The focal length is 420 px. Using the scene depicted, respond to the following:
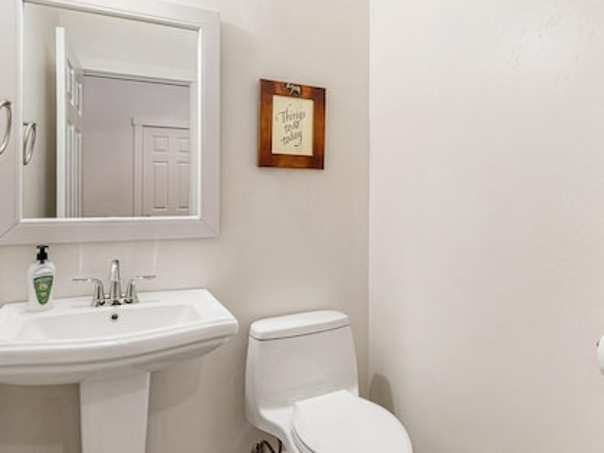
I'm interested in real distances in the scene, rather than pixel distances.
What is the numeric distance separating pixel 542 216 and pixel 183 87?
1269 mm

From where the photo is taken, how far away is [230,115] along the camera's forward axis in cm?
161

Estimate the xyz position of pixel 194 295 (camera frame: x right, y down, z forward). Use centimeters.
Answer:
(-38, 24, 150)

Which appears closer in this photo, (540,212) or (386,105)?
(540,212)

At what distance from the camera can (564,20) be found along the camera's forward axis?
3.51ft

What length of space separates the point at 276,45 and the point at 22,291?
1.28m

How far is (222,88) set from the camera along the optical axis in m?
1.59

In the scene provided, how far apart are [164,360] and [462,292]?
3.15ft

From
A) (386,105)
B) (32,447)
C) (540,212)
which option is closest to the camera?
(540,212)

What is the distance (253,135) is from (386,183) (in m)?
0.59

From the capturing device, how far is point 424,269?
158cm

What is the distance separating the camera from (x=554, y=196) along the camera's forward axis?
1117 mm

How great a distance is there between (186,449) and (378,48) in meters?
1.79

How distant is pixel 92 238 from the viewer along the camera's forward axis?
55.8 inches

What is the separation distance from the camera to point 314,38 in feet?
5.71

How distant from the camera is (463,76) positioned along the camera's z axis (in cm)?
138

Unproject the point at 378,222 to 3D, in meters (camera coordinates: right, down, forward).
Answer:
(0.34, -0.02, 1.83)

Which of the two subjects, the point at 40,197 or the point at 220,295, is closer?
the point at 40,197

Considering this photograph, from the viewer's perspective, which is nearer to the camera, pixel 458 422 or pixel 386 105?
pixel 458 422

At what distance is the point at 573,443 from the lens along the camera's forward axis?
43.4 inches

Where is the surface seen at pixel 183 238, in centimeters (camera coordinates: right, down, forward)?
(-44, 4, 154)

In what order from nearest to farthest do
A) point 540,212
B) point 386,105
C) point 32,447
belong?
point 540,212 → point 32,447 → point 386,105

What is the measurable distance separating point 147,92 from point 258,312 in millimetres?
939
